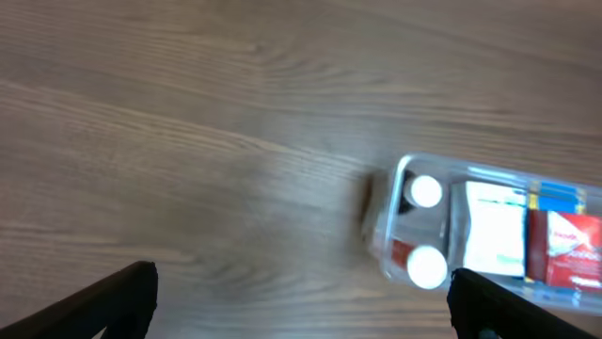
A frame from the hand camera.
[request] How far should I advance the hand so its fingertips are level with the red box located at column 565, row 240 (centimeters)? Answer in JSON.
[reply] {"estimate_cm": 21.4}
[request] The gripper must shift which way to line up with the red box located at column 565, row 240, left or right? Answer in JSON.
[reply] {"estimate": "right"}
